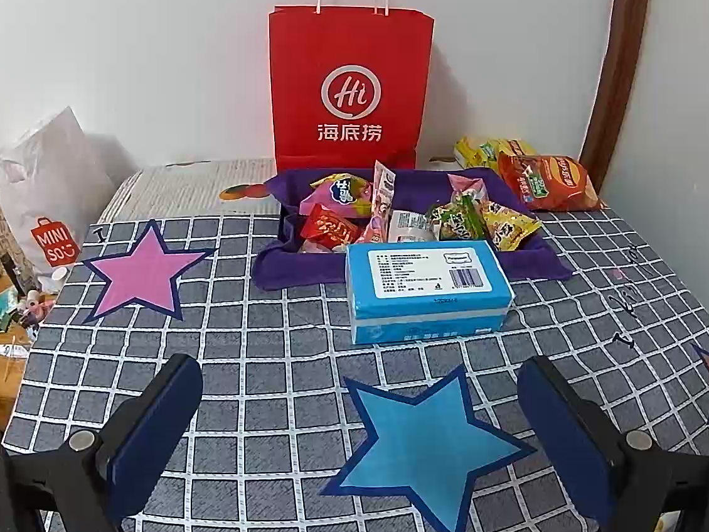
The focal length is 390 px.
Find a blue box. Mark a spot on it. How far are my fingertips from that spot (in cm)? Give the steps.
Where the fingertips would meet: pixel (358, 348), depth: about 13.1 cm
Blue box: pixel (430, 289), depth: about 34.8 cm
Ahead = object depth - fingertip depth = 34.8 - 13.1 = 21.7 cm
Right of the fingertips: about 6.6 cm
Down from the fingertips: about 0.3 cm
Total distance = sqrt(ahead^2 + right^2 + down^2) = sqrt(21.7^2 + 6.6^2 + 0.3^2) = 22.7 cm
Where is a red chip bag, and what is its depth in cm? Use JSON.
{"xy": [546, 182], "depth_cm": 56.9}
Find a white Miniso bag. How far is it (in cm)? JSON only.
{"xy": [51, 182], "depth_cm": 45.9}
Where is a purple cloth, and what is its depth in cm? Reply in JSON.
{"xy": [280, 267], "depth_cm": 40.9}
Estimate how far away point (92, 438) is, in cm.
6.3
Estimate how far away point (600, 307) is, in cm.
40.6
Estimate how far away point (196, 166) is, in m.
0.641
